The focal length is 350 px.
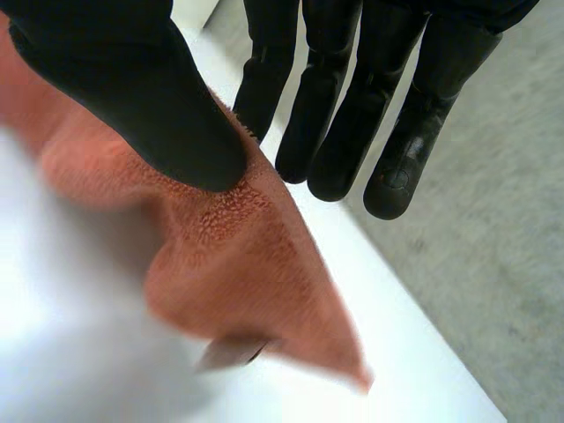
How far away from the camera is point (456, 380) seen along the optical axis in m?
0.570

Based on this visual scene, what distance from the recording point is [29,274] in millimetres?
244

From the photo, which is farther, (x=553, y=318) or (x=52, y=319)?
(x=553, y=318)

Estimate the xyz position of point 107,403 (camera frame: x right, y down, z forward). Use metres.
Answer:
(-0.111, 0.127, 0.224)

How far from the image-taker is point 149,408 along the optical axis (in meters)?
0.238

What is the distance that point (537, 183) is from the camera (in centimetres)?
55.4

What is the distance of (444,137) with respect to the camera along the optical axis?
0.626m

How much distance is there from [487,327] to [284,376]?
0.452 m

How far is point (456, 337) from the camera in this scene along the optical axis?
63.4 cm

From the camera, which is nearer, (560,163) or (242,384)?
(242,384)

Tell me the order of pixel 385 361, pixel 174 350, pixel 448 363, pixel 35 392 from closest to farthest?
pixel 35 392
pixel 174 350
pixel 385 361
pixel 448 363

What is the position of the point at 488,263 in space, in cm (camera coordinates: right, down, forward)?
(36.5, 9.5, 59.9)

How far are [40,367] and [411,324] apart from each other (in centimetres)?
54.4

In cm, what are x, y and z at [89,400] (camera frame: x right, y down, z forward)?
(-12.0, 12.2, 21.8)

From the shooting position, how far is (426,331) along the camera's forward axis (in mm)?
614

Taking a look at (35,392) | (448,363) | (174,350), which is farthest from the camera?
(448,363)

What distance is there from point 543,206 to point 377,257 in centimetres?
28.6

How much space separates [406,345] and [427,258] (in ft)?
0.617

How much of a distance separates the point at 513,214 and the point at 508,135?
132 mm

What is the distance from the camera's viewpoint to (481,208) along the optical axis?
600mm

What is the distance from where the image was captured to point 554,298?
1.805 feet

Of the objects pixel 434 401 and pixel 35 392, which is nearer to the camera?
pixel 35 392

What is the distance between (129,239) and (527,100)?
2.035 ft
